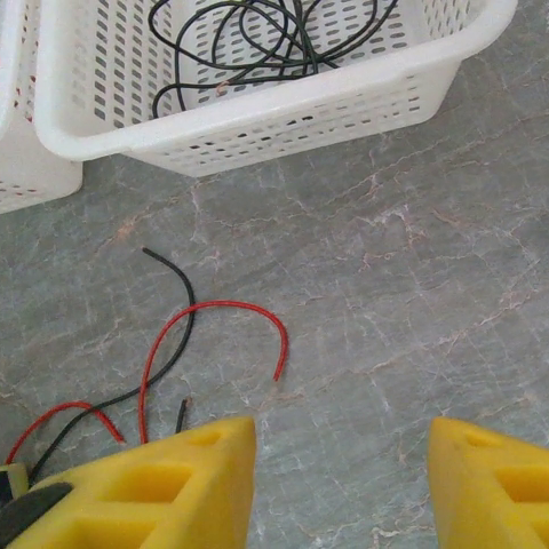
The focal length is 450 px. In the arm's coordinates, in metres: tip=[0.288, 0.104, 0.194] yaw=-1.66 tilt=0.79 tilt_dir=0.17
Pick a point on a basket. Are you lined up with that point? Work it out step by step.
Basket: at (102, 68)
Going straight down, the gripper lands at: (420, 422)
Offset right in the picture ~ -0.188 m
Offset up in the picture ~ 0.220 m
Picture right, in the arm's axes = (cos(yaw), sin(yaw)) = (cos(-1.66), sin(-1.66)) = (-0.089, -0.996)
Picture up, in the arm's axes = (-sin(yaw), cos(yaw)) = (0.996, -0.089)
Move = offset right * picture right + offset up * picture up = -0.188 * (-0.089, -0.996) + 0.220 * (0.996, -0.089) = (0.236, 0.168) m
Goal = tip + move = (0.288, 0.104) + (0.236, 0.168) = (0.524, 0.272) m
Distance to move = sqrt(0.236**2 + 0.168**2) = 0.290 m
Lined up (within 0.02 m)? 0.290 >= 0.02, so no
